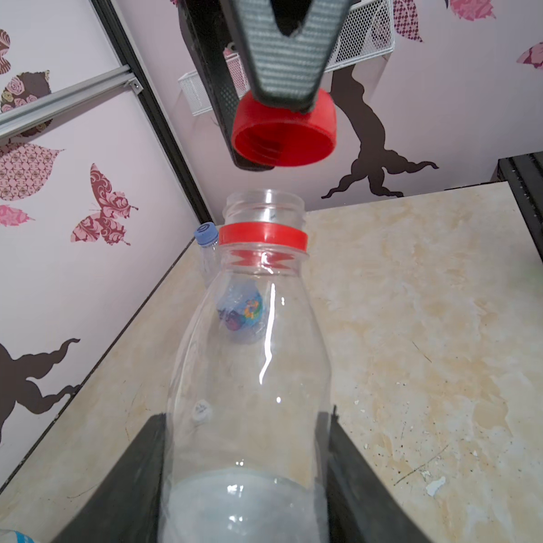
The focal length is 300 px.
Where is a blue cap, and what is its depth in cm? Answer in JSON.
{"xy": [207, 232], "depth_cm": 41.4}
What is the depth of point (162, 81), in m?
0.78
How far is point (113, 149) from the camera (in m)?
0.73
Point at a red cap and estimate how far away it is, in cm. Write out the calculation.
Position in the image: (277, 136)
Opposite edges: (233, 129), (336, 127)
Size in the image = √((336 - 233)² + (129 - 127)²) = 103 px
Actual size ≈ 2.9 cm
Distance from the camera = focal length × actual size / size in the image = 300 × 2.9 / 103 = 8.4 cm
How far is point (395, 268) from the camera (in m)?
0.49
